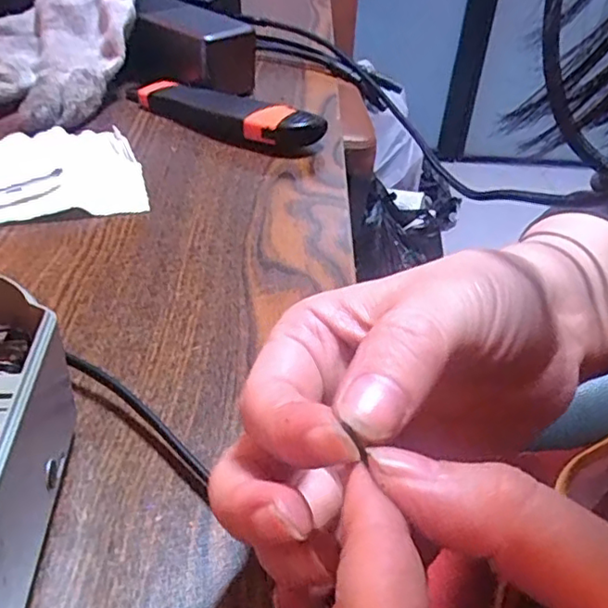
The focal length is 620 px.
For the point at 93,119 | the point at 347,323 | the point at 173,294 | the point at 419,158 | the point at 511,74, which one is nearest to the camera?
the point at 347,323

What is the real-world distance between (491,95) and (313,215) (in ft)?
5.587

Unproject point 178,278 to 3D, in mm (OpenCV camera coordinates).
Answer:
(-61, -12, 301)

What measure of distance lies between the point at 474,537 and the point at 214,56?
0.421 meters

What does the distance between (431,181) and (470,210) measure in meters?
0.207

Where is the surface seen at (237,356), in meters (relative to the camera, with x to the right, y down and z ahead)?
(-0.028, 0.022, 0.261)

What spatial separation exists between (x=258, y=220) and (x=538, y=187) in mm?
1761

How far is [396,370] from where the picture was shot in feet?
0.409

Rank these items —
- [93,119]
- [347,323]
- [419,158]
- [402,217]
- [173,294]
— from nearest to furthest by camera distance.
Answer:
[347,323] → [173,294] → [93,119] → [402,217] → [419,158]

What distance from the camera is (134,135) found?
0.416m

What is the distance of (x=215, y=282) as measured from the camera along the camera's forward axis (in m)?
0.300

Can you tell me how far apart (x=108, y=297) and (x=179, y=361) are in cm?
5.7

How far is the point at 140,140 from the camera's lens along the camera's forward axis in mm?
412

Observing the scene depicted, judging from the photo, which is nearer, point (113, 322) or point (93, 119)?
point (113, 322)

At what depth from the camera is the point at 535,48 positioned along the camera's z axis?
5.691 ft

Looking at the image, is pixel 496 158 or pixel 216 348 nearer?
pixel 216 348

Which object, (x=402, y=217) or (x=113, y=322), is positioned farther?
(x=402, y=217)

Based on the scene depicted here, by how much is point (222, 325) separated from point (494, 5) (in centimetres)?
168.6

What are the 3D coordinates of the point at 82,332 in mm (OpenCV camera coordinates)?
(-95, 12, 265)

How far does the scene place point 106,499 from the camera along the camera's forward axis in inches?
8.01

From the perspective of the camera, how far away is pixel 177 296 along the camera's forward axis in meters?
0.290

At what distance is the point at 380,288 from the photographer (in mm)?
171

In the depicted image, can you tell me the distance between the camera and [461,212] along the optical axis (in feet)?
5.533
